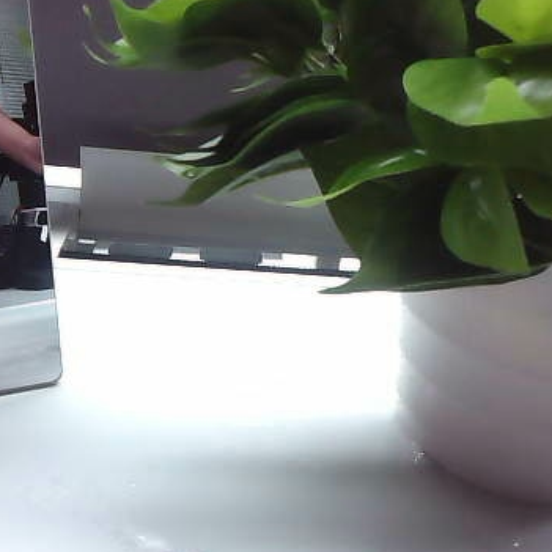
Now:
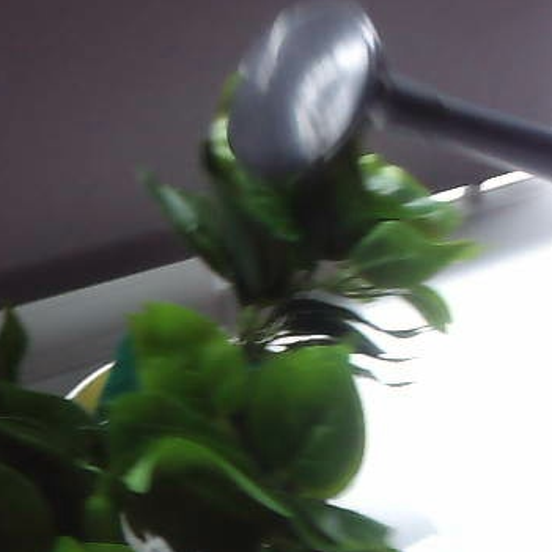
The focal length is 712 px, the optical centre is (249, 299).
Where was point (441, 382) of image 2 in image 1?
out of view
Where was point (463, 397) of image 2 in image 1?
out of view
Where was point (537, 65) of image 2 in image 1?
out of view
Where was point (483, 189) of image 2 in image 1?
out of view
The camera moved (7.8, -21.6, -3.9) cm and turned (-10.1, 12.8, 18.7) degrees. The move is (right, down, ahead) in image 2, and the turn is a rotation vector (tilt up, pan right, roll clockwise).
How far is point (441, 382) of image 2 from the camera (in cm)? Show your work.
Match in image 1: out of view, so can't triangulate
Depth ≈ 57.4 cm
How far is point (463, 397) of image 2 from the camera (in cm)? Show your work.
Match in image 1: out of view, so can't triangulate
Depth ≈ 56.0 cm
